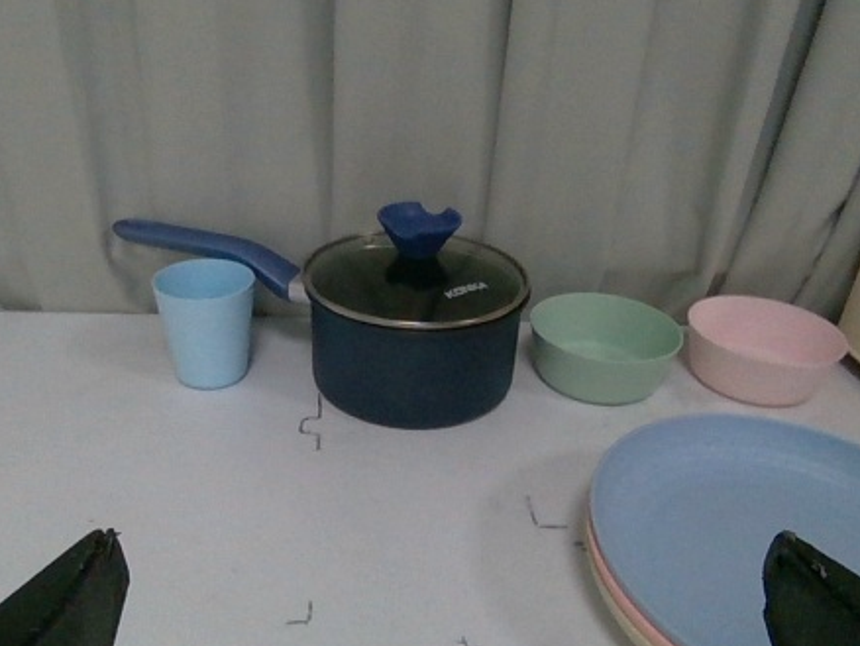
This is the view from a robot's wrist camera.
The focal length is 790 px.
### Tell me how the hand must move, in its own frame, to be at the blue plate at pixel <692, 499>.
Move 0.20 metres right, 0.24 metres down and 0.30 metres forward.

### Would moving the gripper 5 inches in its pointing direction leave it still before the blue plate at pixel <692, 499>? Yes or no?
Yes

